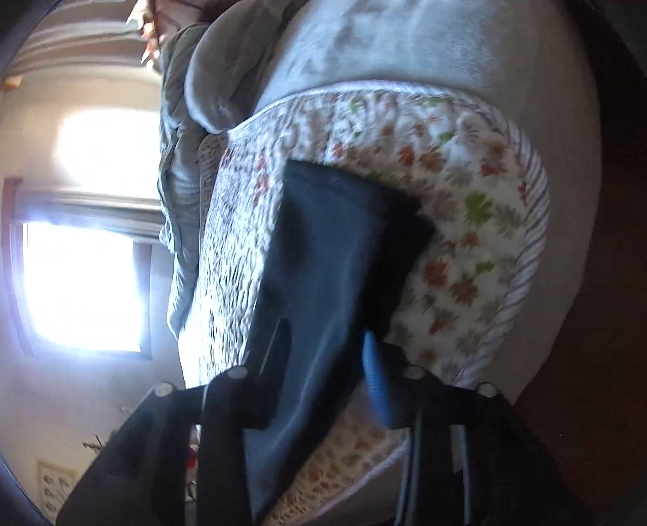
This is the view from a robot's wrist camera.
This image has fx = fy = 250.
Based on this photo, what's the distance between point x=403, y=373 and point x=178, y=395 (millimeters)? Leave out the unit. 75
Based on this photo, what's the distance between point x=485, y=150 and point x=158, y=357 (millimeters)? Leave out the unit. 3040
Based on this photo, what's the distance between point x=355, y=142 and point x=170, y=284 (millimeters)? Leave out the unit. 2430
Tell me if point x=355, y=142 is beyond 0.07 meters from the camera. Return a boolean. True
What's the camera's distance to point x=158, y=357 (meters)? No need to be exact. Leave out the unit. 2.19
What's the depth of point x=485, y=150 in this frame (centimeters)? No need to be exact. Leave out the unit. 9
